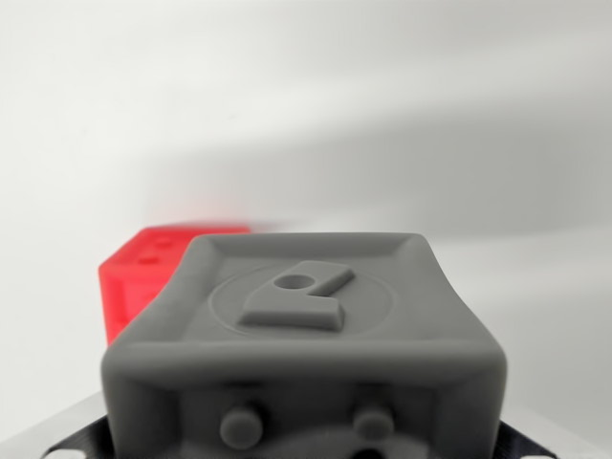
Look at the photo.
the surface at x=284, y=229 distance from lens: 24.5 centimetres
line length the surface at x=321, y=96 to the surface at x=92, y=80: 10.6 centimetres
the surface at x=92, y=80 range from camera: 22.5 centimetres
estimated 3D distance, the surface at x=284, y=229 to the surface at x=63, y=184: 11.0 centimetres
